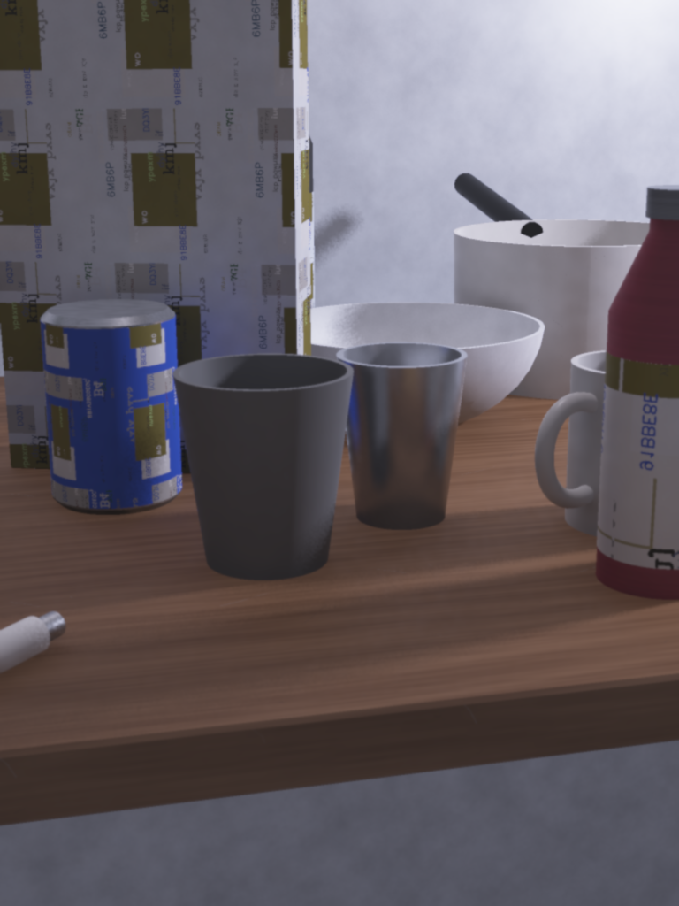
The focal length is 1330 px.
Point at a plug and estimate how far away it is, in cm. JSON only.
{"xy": [28, 638], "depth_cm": 54.4}
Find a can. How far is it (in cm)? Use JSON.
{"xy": [111, 405], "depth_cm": 71.7}
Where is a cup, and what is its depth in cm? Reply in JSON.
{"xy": [402, 430], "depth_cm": 68.8}
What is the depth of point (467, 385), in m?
0.862
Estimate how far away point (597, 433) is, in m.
0.684
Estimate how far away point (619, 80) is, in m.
1.420
